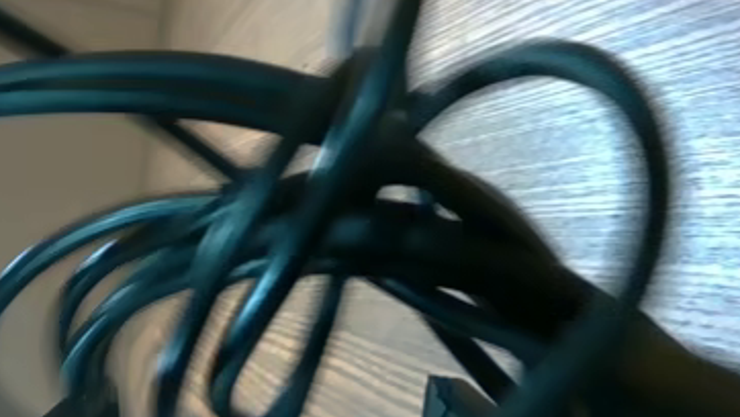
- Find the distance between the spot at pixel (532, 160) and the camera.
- It's roughly 24.6 centimeters from the lens.
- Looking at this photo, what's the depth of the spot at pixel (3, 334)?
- Approximately 81.4 centimeters.
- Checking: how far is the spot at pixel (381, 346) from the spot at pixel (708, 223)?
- Around 17.3 centimeters, point to point.
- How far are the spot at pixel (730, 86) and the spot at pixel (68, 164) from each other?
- approx 84.1 centimeters
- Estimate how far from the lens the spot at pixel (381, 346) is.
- Maybe 32.6 centimeters.
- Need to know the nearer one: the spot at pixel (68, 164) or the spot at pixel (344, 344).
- Going with the spot at pixel (344, 344).
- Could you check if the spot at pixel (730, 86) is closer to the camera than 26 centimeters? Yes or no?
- yes
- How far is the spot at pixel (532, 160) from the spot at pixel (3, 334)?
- Somewhere around 80.0 centimeters.
